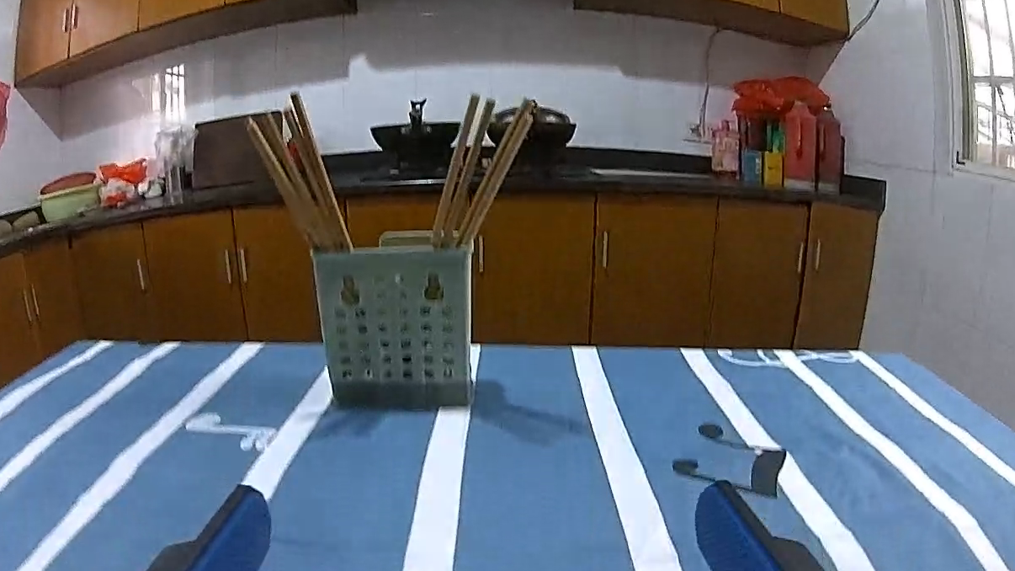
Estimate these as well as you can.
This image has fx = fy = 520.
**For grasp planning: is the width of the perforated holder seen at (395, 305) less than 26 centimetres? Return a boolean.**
True

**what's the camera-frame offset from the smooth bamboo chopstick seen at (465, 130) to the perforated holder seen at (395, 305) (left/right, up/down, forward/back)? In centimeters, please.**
left: 6.0, down: 11.3, forward: 8.6

